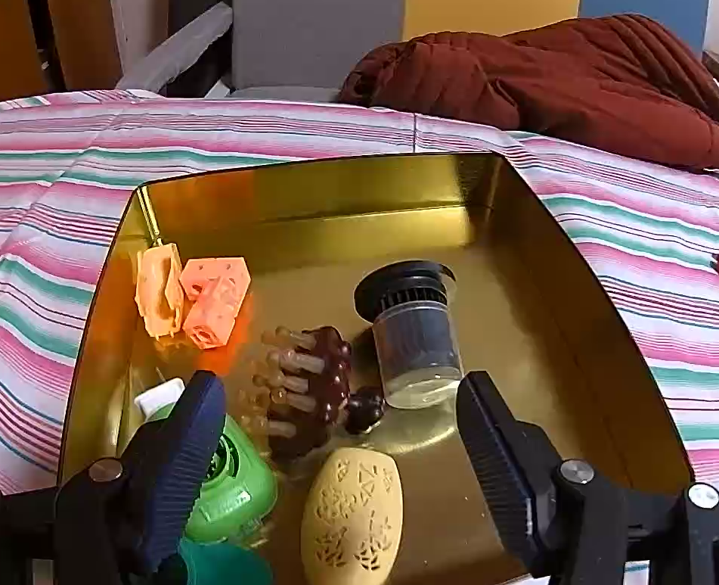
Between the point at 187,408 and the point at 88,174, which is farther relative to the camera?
the point at 88,174

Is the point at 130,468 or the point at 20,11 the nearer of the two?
the point at 130,468

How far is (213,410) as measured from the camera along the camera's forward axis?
0.10m

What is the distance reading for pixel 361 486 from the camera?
188 mm

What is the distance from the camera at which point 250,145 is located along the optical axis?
0.42 metres

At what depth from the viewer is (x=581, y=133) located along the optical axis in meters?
0.46

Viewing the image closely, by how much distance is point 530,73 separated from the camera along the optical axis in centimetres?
48.2

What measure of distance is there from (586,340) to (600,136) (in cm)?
31.1

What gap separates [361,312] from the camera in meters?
0.26

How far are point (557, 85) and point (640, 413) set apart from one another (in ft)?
1.32

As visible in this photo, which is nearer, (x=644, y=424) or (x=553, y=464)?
(x=553, y=464)

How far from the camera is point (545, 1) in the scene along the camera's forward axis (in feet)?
2.55

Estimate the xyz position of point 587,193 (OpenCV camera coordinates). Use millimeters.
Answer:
(217, -89, 395)

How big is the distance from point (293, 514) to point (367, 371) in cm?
9.2

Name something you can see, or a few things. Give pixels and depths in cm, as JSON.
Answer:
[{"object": "brown pronged brush", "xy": [313, 384], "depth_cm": 19.4}, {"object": "black-lidded jar", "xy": [415, 331], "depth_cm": 22.9}, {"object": "gold tin tray", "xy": [600, 331], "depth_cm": 23.7}, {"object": "brown quilted jacket", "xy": [562, 82], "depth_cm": 46.7}]

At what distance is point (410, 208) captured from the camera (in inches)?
14.16

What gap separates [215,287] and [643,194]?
414mm

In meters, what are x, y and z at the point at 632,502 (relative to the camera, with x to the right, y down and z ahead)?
(0.051, 0.040, 0.070)
